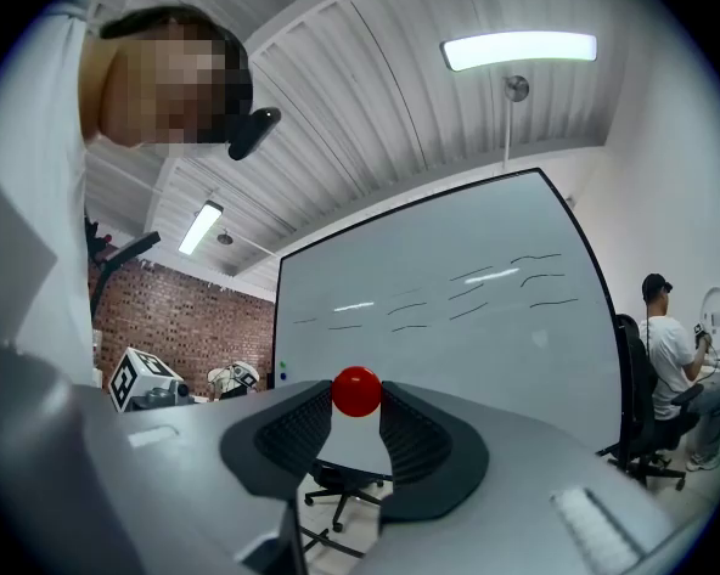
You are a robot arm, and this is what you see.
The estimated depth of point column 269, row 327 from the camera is one hundred thirty-nine inches.
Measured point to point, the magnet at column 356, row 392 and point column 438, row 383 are seventeen inches apart.
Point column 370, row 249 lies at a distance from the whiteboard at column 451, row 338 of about sixteen inches.
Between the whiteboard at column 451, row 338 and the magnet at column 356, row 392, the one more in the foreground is the magnet.
